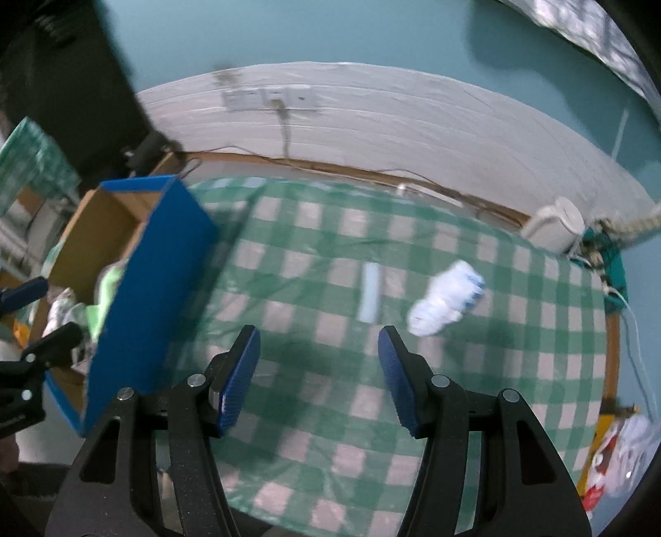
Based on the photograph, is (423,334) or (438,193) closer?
(423,334)

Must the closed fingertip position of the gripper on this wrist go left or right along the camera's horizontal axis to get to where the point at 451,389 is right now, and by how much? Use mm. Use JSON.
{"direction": "right", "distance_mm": 42}

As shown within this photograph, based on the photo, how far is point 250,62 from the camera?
1.780 feet

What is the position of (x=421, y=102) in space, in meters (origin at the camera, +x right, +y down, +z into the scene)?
(0.262, -0.427, 0.519)

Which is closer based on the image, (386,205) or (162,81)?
(386,205)

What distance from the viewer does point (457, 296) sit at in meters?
0.229

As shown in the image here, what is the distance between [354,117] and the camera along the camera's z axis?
64.2 cm

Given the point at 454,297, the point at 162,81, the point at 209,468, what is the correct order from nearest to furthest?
1. the point at 209,468
2. the point at 454,297
3. the point at 162,81

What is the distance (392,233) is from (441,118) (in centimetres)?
48.7

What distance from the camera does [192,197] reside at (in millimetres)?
269

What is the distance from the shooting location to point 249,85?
24.51 inches

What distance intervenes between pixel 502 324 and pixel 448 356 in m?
0.086

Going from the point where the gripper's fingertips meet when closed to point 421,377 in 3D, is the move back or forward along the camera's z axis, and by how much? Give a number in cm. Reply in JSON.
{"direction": "back", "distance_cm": 5.1}

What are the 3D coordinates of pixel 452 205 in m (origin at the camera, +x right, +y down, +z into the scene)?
(0.442, -0.205, 0.748)

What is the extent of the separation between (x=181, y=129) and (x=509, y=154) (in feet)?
4.011

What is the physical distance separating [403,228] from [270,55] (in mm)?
625

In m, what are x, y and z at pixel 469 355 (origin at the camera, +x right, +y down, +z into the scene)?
(0.173, 0.101, 0.245)

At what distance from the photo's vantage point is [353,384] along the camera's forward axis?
246 mm

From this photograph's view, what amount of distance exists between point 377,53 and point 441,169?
0.404m

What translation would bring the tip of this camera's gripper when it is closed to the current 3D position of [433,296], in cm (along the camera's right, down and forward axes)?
(11.4, -0.7, 11.0)

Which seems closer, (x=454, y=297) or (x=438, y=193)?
(x=454, y=297)

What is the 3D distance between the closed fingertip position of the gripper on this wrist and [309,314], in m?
0.151

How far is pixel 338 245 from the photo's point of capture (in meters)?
0.306

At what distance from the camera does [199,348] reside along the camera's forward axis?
253 millimetres

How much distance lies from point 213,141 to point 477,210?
1042 millimetres

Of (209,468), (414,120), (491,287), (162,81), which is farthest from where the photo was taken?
(162,81)

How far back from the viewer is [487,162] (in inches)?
22.95
